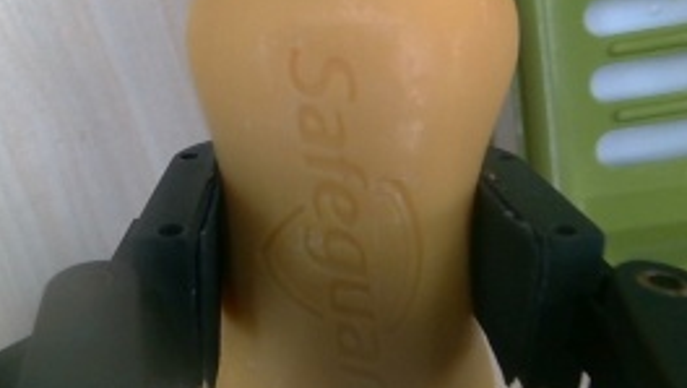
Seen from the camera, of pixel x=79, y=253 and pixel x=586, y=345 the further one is pixel x=79, y=253.
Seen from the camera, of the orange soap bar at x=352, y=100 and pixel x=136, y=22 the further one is pixel x=136, y=22.
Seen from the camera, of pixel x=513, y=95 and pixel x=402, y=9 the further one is pixel x=513, y=95.
